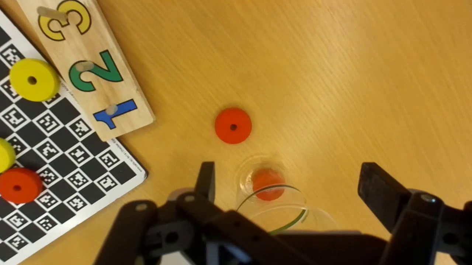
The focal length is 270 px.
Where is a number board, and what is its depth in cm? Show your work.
Position in the image: (81, 45)
Edge pixels: (61, 74), (116, 42)
Apparent size = sqrt((116 - 61)^2 + (74 - 42)^2) = 64 px
Physical size ≈ 5.5 cm
Depth = focal length * physical size / apparent size = 270 * 5.5 / 64 = 23.2 cm
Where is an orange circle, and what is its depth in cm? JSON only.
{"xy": [267, 178], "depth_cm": 28.9}
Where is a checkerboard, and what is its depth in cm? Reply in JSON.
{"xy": [64, 166], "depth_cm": 27.0}
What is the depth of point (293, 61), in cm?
25.7
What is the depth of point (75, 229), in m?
0.310
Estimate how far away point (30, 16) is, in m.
0.215
